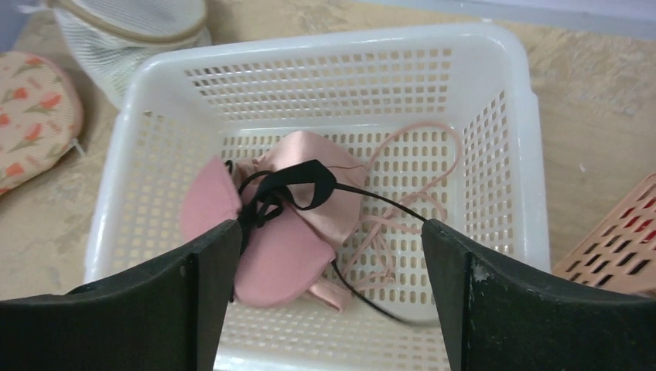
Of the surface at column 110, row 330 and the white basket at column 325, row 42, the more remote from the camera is the white basket at column 325, row 42.
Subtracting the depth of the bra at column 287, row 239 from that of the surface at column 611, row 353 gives -8.8 inches.
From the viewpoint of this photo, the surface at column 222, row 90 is 13.3 inches away.
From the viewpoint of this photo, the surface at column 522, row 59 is 9.3 inches away.
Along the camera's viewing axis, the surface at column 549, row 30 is 13.6 inches out.
